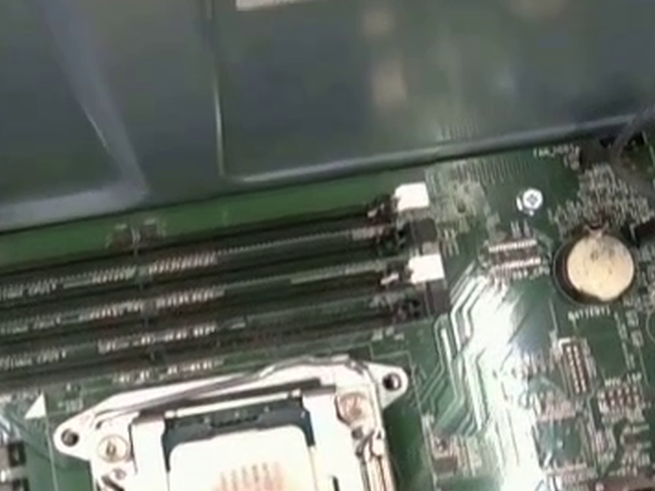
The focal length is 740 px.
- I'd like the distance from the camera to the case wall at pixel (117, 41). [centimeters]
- That's 12.7 centimetres.
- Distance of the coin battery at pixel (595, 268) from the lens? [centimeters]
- Somewhere near 22.4 centimetres.
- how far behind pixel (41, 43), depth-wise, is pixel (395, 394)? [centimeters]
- 9.1 centimetres farther.
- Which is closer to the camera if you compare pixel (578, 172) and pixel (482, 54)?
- The closer one is pixel (482, 54).
